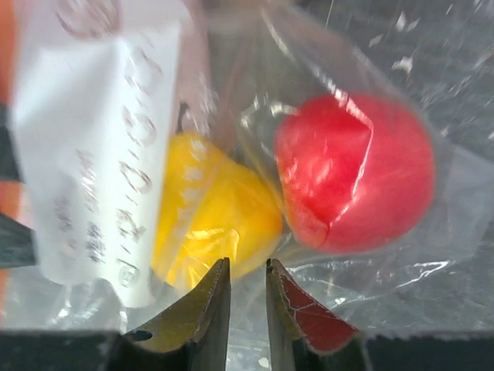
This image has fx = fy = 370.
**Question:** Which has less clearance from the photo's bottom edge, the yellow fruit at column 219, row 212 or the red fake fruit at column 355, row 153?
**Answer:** the yellow fruit

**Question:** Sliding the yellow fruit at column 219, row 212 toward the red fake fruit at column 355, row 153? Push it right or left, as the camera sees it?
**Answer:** right

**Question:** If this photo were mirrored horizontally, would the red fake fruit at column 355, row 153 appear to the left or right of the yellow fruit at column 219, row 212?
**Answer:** left

